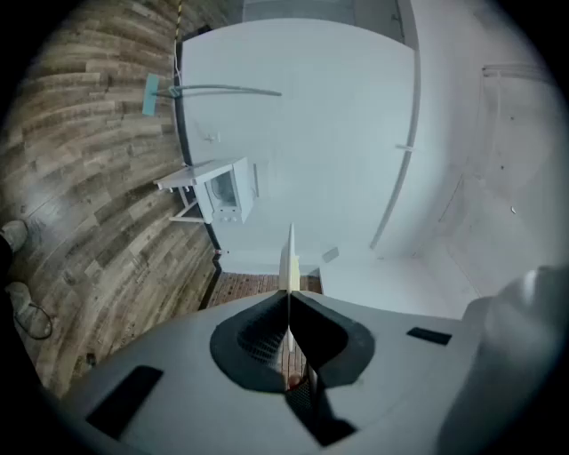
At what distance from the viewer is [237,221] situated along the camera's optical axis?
964mm

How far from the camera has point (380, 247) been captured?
155.2cm

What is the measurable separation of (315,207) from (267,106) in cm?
96.6

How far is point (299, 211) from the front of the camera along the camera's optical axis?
1.317 metres

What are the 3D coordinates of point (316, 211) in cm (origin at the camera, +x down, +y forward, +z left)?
(-14.6, 132.1, -30.5)

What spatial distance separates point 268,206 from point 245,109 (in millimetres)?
861

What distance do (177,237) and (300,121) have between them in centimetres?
144.5

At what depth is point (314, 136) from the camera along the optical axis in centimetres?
92.6

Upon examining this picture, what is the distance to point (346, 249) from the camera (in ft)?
5.319

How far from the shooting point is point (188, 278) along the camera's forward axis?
3.756 feet

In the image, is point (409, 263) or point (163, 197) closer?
point (163, 197)

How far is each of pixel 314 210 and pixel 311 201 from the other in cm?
10.2

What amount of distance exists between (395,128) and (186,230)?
216.0 cm

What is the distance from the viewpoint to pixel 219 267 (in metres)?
1.641

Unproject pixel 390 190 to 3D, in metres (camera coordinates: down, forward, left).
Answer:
(-0.368, 1.151, -1.067)

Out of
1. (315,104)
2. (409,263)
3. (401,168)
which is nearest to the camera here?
(315,104)

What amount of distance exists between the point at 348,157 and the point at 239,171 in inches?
34.62

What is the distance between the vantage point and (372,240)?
5.041ft

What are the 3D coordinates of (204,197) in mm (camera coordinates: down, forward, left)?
(-201, 843, 576)

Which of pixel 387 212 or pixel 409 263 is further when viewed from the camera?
pixel 409 263

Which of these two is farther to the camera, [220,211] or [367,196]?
[367,196]

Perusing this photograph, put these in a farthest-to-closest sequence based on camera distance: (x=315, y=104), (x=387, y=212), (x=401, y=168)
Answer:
(x=387, y=212)
(x=401, y=168)
(x=315, y=104)

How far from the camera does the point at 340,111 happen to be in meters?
0.799
